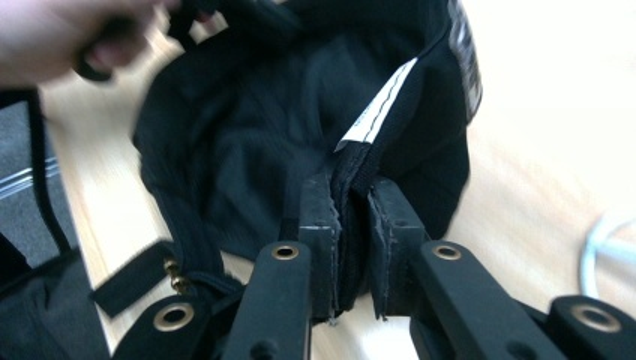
Query: How far is the spot at (398,234) from me, looking through this camera, in inches? Answer in JSON.
Result: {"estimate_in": 2.9}
Query: Could you estimate how far the white label located at (380,108) is from the camera, in inches? Answer in JSON.
Result: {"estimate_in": 3.8}
Query: depth of the spot at (198,183)
Report lengths in inches. Answer in JSON.
Result: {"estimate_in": 8.0}
Query: Compared with the spot at (162,332), is the spot at (596,125) closer to the camera? Answer in JSON.
Result: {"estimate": false}
Query: Which of the two, the spot at (386,125) or the spot at (495,267), is further from the camera? Answer in JSON.
Result: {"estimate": "spot at (495,267)"}
Query: Tell me how far into the scene the spot at (611,207) sits, measured from the camera. Report lengths in inches. Answer in JSON.
Result: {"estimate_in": 7.4}
Query: Estimate, in the real 3D scene, the distance from the white label located at (380,108) to the spot at (386,125). Report lengths in inches. Answer in JSON.
Result: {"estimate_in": 0.2}
